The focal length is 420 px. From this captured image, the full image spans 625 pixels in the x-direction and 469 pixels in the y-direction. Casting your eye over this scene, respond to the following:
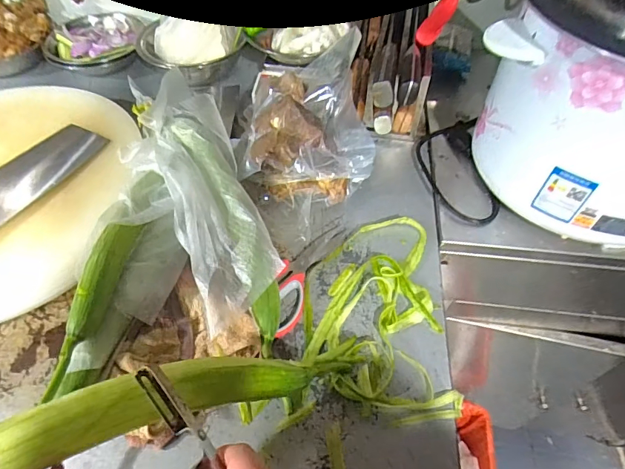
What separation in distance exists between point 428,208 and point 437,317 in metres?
0.160

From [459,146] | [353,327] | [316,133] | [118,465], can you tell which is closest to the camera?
[118,465]

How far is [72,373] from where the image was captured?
0.370 m

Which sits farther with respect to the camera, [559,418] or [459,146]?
[559,418]

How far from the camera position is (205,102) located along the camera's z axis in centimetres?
57.4

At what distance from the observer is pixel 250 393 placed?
34.7cm

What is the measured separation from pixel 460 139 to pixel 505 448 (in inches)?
34.81

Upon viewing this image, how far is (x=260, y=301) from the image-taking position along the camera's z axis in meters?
0.449

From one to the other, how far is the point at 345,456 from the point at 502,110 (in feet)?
1.377

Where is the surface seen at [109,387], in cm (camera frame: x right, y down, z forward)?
(-14.1, 10.6, 28.3)

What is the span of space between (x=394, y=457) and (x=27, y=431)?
308 mm

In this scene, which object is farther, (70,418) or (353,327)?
(353,327)

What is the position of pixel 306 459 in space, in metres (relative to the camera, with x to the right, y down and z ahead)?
(-0.006, 0.210, 0.396)

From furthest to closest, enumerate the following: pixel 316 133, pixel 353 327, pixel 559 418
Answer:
1. pixel 559 418
2. pixel 316 133
3. pixel 353 327

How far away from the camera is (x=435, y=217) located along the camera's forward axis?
581 millimetres

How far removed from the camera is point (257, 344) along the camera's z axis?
0.442m

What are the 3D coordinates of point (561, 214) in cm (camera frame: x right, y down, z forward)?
(28.3, -2.3, 50.9)

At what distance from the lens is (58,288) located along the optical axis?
1.601 feet

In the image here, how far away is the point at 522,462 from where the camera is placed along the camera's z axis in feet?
3.678

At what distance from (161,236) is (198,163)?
11.0 centimetres

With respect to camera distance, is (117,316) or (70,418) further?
(117,316)

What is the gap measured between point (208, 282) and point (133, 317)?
8.7 centimetres

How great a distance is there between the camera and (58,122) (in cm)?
60.7
